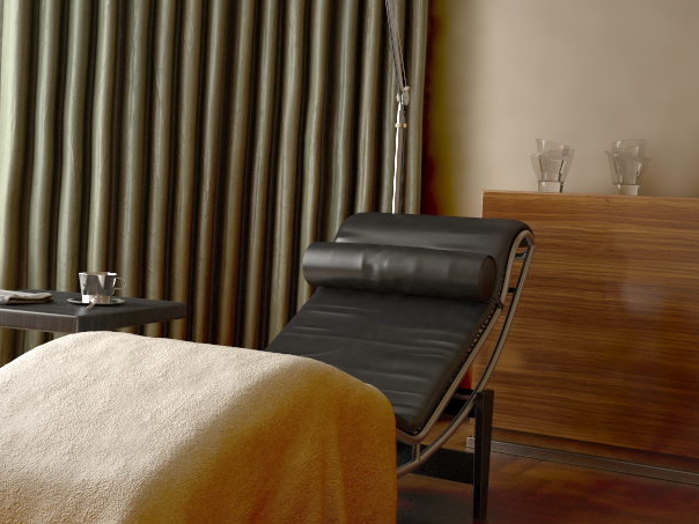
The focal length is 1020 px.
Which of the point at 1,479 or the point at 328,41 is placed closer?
the point at 1,479

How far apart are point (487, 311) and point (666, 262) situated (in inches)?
30.6

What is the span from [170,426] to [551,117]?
8.21 ft

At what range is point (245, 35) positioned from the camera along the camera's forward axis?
3.70 m

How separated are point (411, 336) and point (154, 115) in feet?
4.67

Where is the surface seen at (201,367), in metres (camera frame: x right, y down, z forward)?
(-0.27, 0.20, 1.92)

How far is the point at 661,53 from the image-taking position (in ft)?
11.9

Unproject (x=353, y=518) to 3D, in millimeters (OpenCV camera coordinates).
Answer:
(9, 519, 2091)

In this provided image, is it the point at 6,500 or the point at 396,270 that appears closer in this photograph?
the point at 6,500

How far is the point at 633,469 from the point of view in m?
3.28

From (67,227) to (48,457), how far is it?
1941 mm

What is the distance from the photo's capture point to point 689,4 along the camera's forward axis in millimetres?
3572

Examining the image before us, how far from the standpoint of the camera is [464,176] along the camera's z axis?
4019 millimetres

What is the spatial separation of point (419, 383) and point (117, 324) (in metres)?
0.76

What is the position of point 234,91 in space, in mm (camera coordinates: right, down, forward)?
(-419, -621, 3730)

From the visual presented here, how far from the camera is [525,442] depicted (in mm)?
3478

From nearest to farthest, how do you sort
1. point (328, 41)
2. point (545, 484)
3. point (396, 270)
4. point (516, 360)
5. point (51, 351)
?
point (51, 351), point (396, 270), point (545, 484), point (516, 360), point (328, 41)

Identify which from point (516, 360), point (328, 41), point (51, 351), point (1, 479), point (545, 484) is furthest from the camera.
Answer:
point (328, 41)

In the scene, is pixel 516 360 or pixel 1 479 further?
pixel 516 360

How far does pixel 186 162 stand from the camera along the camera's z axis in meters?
3.65

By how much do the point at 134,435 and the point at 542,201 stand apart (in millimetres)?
2022

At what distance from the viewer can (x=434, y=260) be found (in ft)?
9.10

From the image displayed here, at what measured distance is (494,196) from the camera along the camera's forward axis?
11.4 feet
